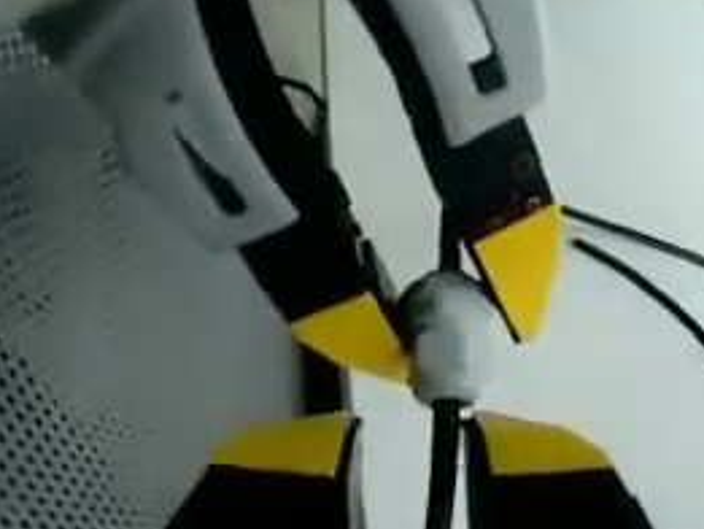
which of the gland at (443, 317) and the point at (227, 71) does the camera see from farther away In terms of distance to the camera, between the gland at (443, 317) and the point at (227, 71) the larger belongs to the gland at (443, 317).
